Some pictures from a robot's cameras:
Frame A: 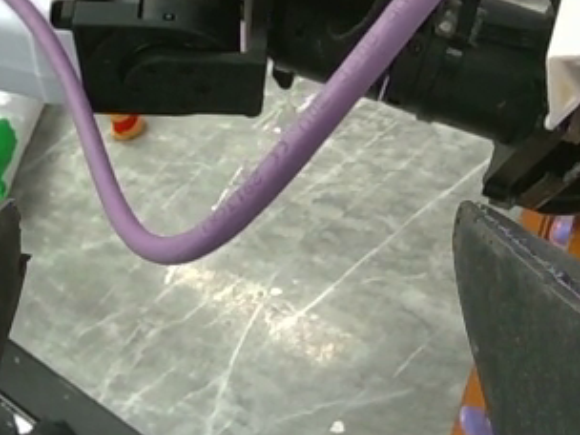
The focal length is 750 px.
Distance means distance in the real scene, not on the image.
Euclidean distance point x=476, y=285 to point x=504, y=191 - 8 in
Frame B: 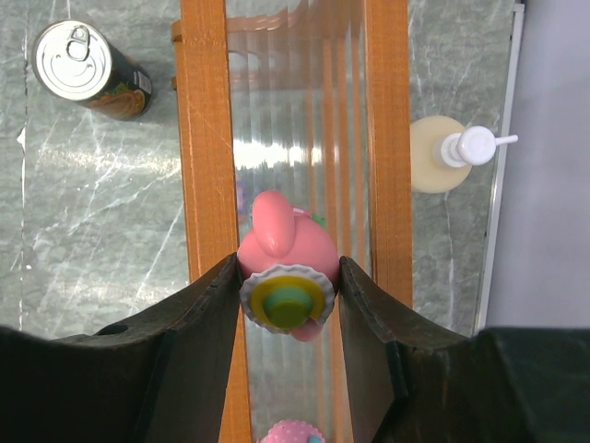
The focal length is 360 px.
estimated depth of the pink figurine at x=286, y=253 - 5 in
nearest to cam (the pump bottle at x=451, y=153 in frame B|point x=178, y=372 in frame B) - Point x=178, y=372 in frame B
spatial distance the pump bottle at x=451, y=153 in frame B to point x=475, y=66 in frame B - 9 in
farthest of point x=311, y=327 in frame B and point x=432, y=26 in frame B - Point x=432, y=26 in frame B
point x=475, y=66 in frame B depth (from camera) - 18 in
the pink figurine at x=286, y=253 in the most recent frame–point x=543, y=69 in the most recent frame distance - 19 in
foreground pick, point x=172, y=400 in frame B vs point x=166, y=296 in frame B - Point x=172, y=400 in frame B
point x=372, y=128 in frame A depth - 24 in
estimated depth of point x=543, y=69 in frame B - 18 in
